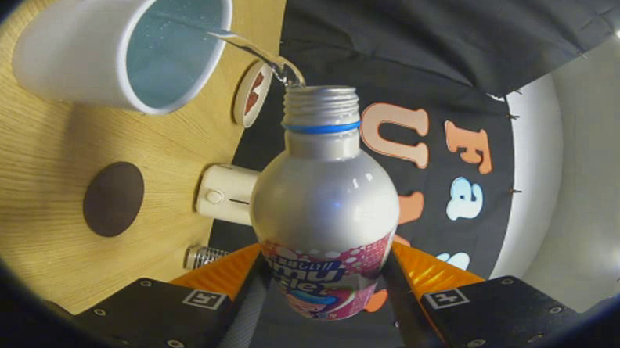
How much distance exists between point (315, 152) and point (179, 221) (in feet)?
1.36

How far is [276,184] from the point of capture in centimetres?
9.8

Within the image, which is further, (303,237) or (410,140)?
(410,140)

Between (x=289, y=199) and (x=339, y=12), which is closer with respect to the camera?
(x=289, y=199)

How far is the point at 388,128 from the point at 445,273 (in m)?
0.83

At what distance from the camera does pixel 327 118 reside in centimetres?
8.6

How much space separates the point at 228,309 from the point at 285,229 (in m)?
0.04

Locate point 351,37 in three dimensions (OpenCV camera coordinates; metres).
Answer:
(0.150, -0.574, 0.806)

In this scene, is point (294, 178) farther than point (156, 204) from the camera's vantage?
No

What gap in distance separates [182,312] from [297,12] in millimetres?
954

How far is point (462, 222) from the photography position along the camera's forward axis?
869mm

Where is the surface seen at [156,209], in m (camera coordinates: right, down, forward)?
(-0.214, 0.060, 0.309)

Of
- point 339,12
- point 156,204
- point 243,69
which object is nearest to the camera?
point 156,204

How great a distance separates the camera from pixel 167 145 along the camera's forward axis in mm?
290

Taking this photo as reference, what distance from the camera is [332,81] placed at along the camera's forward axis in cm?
87.8

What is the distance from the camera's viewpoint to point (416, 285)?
0.302 feet

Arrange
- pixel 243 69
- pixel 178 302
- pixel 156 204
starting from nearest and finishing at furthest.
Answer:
pixel 178 302, pixel 156 204, pixel 243 69

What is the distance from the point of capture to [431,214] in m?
0.85

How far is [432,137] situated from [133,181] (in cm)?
93.6

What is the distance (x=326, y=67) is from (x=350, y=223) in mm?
919

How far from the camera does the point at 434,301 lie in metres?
0.07

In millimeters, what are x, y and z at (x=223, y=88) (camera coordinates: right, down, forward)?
(-160, -176, 426)

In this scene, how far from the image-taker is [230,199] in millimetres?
505
